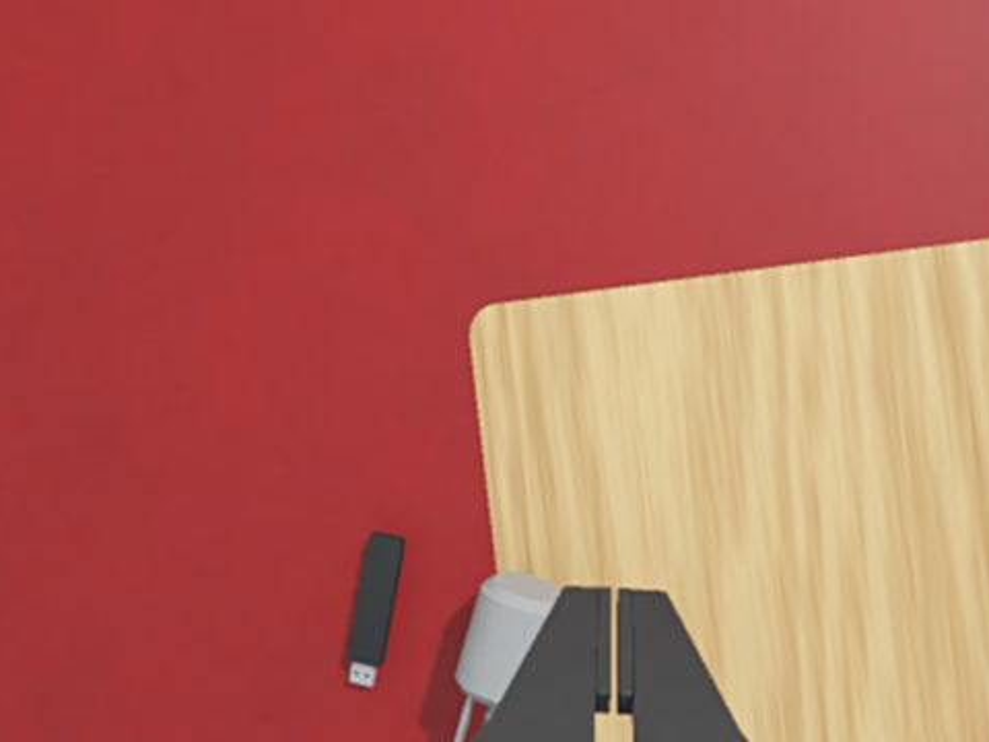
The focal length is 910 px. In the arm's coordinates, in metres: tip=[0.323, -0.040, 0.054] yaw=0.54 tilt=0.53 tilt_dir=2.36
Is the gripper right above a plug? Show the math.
Plug: pixel (501, 637)
Where the gripper would land: (659, 495)
Error right in the picture ~ -0.042 m
Error up in the picture ~ -0.040 m
Picture right, in the arm's axes = (cos(yaw), sin(yaw)) = (cos(0.54), sin(0.54)) = (0.858, 0.514)
Picture up, in the arm's axes = (-sin(yaw), cos(yaw)) = (-0.514, 0.858)
Move = error right * picture right + error up * picture up = -0.042 * (0.858, 0.514) + (-0.040) * (-0.514, 0.858) = (-0.015, -0.056) m
Target = tip + move = (0.323, -0.040) + (-0.015, -0.056) = (0.308, -0.096) m
Distance to move = sqrt((-0.015)**2 + (-0.056)**2) = 0.058 m
Lined up (within 0.02 m)? 0.058 >= 0.02, so no
